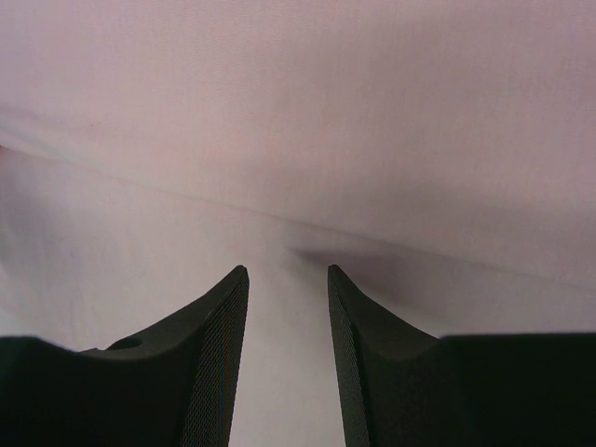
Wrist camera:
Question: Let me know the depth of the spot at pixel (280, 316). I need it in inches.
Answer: 7.2 inches.

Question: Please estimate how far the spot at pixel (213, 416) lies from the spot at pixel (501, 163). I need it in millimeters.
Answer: 112 millimeters.

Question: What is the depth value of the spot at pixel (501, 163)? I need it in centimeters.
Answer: 11.7 centimeters.

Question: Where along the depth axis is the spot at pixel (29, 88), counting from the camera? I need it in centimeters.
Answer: 22.1 centimeters.

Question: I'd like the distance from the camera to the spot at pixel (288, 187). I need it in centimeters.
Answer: 15.7 centimeters.

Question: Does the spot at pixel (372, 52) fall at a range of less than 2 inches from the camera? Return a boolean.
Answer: False

